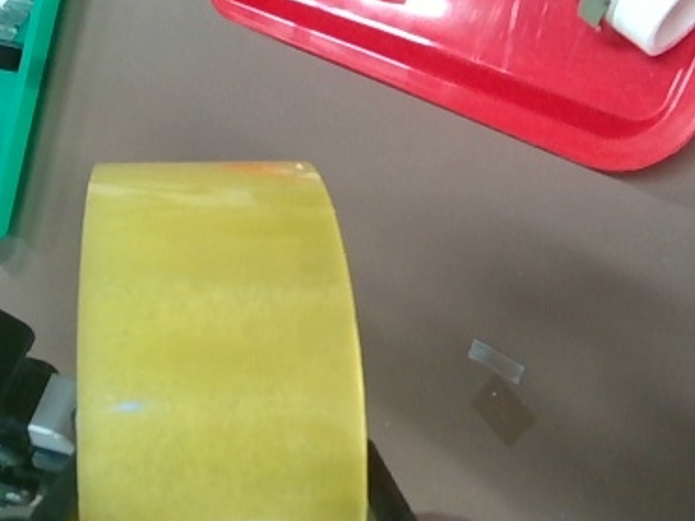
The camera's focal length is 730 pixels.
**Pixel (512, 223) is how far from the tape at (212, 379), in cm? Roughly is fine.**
Best guess: 28 centimetres.

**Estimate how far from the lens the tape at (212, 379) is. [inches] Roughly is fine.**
5 inches or so.

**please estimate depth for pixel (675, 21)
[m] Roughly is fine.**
About 0.30 metres.

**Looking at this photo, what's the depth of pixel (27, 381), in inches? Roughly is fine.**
The depth is 9 inches.

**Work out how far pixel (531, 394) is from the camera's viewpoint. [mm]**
Pixel (531, 394) sits about 377 millimetres away.

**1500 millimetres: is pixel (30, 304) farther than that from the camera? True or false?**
false

